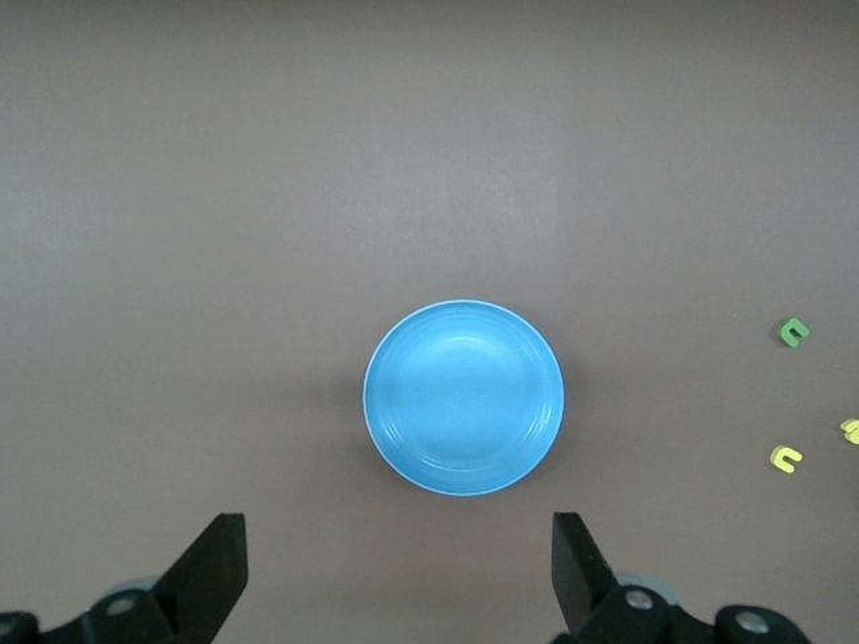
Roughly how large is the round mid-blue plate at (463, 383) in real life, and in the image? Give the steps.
Real size ≈ 19.4 cm
Opposite edges: (364, 398), (563, 398)
Size in pixels = 563 − 364 = 199 px
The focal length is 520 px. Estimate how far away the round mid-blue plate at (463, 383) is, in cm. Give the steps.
Depth = focal length × real size / size in pixels = 520 × 19.4 / 199 = 50.7 cm
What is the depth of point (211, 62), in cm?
50.7
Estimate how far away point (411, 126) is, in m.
0.508
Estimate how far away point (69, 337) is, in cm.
54.2
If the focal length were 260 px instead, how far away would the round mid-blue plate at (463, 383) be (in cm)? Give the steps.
Depth = focal length × real size / size in pixels = 260 × 19.4 / 199 = 25.3 cm
